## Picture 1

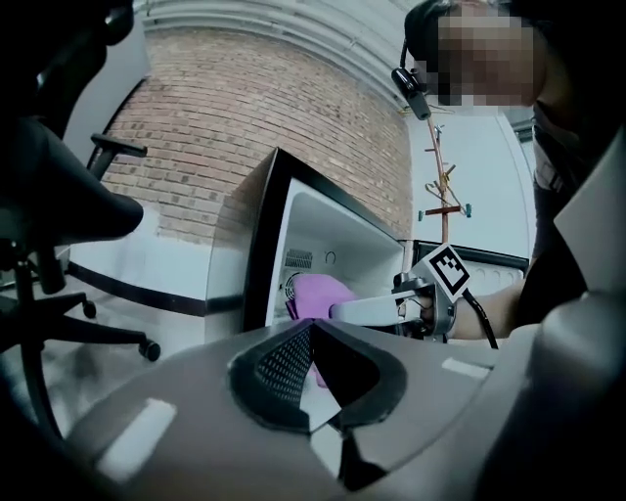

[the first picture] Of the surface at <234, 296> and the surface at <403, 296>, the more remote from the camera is the surface at <403, 296>.
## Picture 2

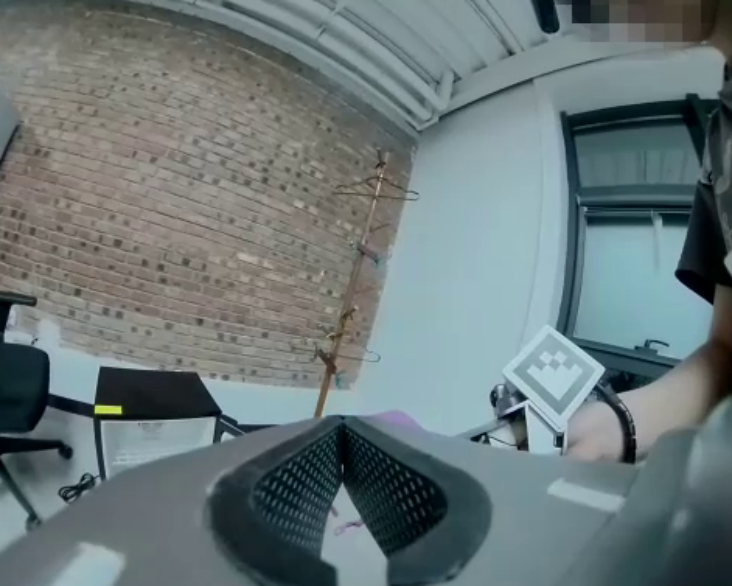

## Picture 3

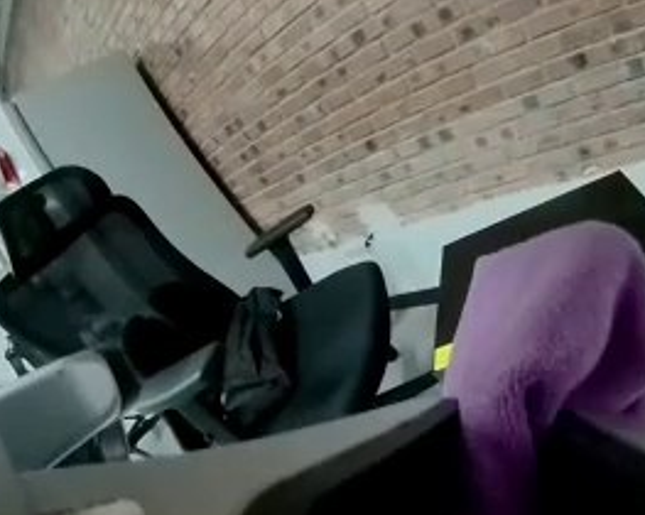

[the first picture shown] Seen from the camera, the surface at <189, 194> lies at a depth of 602 mm.
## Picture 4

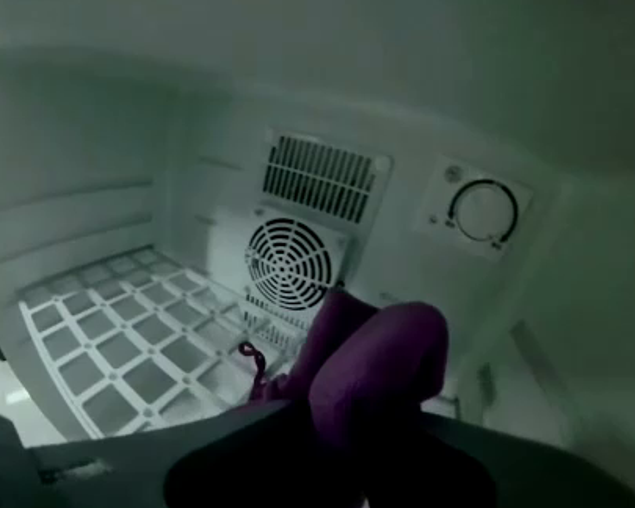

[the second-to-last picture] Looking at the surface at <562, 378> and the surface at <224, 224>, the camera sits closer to the surface at <562, 378>.
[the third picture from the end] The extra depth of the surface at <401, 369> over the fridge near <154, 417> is 996 mm.
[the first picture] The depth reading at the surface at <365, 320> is 150 mm.
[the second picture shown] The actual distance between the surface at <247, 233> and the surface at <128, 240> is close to 638 mm.
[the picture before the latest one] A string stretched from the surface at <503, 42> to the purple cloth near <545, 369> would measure 922 mm.
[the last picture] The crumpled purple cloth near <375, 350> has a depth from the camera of 83 mm.
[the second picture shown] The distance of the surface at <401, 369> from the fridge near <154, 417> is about 1328 mm.
